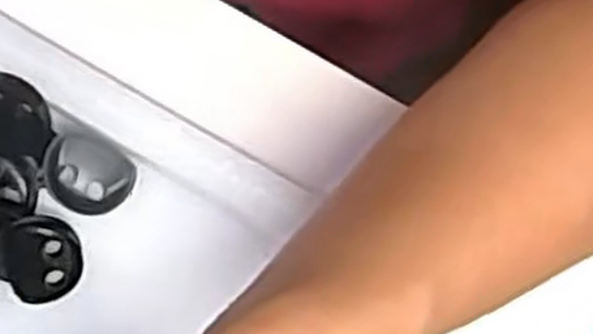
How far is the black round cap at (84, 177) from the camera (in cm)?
38.9
